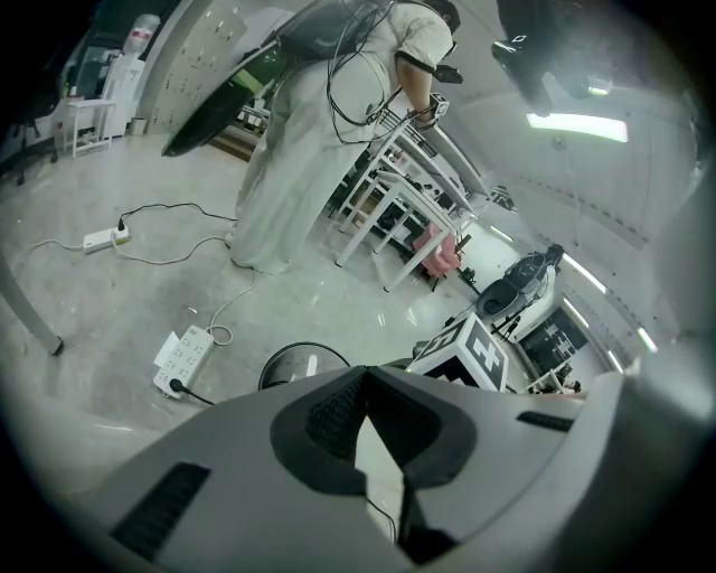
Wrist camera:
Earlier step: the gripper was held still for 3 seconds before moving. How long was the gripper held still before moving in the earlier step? The gripper was held still for 3 seconds.
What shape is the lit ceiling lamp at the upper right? A long rectangle.
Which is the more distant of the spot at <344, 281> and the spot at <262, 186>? spot at <344, 281>
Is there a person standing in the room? Yes, there is.
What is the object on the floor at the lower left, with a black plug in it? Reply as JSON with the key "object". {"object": "white power strip"}
